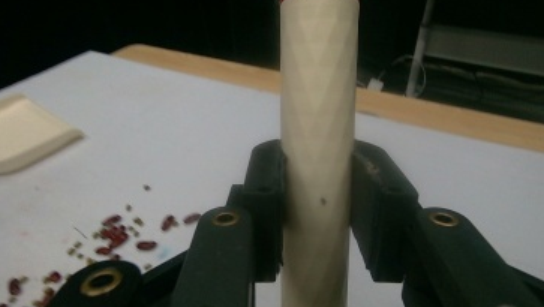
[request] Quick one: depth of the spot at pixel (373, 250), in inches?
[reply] Somewhere near 3.1 in.
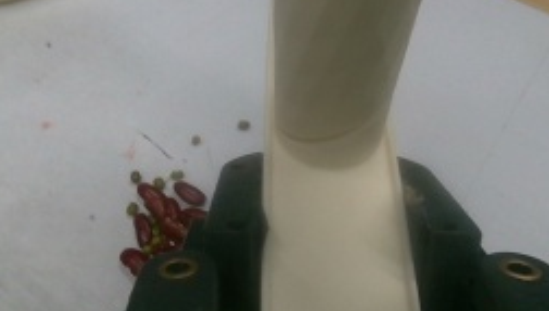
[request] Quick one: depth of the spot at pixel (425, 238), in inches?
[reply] Somewhere near 3.1 in.
